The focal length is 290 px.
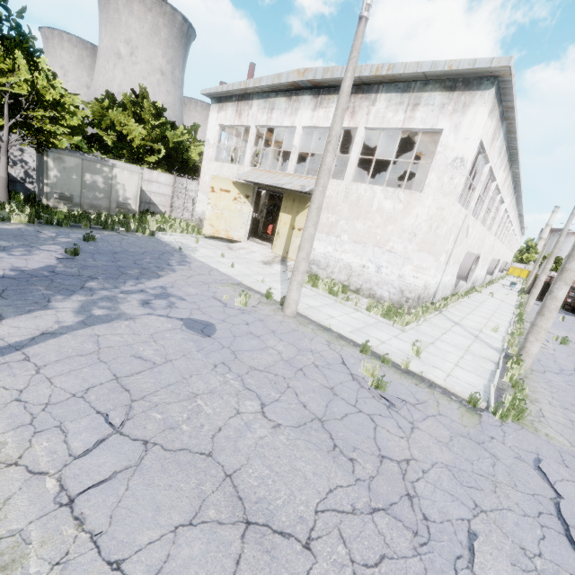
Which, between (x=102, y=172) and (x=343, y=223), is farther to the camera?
(x=102, y=172)

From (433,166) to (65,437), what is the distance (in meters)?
14.5

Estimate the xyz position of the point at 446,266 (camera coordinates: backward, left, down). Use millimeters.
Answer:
(-15945, -8845, -1171)

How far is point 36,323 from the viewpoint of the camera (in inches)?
230

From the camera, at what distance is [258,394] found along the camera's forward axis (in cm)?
536

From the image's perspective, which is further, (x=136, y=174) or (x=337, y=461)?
(x=136, y=174)

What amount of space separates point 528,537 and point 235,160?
104 feet

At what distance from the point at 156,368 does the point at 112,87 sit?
95.1 metres

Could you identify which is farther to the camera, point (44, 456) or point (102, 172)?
point (102, 172)

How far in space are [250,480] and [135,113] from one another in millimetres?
28885

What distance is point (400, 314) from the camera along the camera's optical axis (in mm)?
12234

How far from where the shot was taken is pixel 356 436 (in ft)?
16.2

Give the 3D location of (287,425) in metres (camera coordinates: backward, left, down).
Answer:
(-4.79, -0.01, 2.30)

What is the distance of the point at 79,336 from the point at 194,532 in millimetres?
4535

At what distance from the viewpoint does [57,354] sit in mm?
5117

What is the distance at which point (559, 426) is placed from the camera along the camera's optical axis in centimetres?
687

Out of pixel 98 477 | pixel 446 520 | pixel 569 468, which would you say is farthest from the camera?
pixel 569 468

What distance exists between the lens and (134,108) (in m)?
24.8

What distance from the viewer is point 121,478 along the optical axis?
3342 mm

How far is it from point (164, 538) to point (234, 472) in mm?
1033

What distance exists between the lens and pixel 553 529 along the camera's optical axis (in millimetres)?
4066

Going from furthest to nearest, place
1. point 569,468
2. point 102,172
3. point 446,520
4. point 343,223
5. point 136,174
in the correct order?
point 136,174, point 102,172, point 343,223, point 569,468, point 446,520

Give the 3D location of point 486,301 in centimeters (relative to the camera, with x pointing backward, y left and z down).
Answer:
(-2331, -1614, 113)
